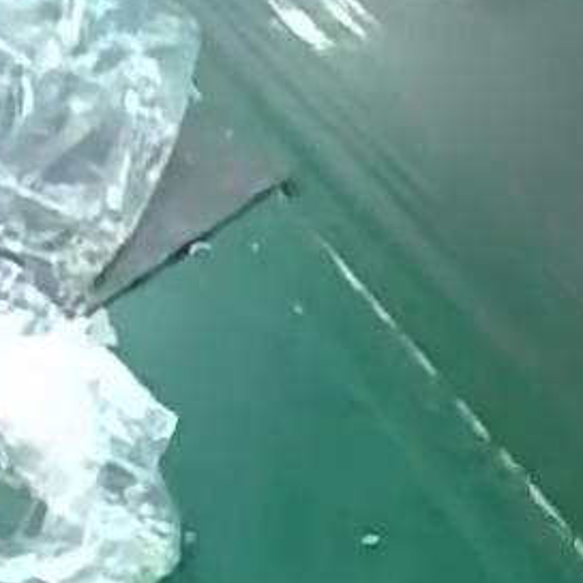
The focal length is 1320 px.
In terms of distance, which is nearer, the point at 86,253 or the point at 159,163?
the point at 86,253

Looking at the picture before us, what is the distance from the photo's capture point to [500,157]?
128.6 cm

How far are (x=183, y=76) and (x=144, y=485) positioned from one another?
334mm

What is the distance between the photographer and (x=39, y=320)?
563 mm

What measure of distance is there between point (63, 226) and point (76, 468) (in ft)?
0.56

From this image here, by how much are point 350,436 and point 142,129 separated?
0.738ft

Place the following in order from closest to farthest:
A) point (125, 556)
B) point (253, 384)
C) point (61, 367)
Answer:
point (125, 556) → point (61, 367) → point (253, 384)

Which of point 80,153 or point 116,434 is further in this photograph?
point 80,153

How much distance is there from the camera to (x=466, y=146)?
51.78 inches

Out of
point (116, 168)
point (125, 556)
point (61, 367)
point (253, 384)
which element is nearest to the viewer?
point (125, 556)

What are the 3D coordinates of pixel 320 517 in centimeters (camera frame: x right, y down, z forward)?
(1.2, 9.2, 54.1)

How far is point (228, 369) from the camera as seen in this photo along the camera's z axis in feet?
2.00

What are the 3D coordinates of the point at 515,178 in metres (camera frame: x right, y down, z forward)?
(0.221, -0.111, 1.338)

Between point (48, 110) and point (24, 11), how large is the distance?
5.9cm

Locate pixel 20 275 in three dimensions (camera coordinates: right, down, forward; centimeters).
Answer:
(-12.0, -0.7, 58.0)

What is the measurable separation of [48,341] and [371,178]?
0.26 m

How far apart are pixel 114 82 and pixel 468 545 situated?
38.3cm

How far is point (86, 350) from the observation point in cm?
54.9

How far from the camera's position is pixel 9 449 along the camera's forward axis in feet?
1.71

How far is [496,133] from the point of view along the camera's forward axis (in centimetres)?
126.9

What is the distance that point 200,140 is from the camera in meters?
0.74

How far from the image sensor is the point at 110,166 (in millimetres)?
692

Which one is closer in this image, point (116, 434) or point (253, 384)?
point (116, 434)
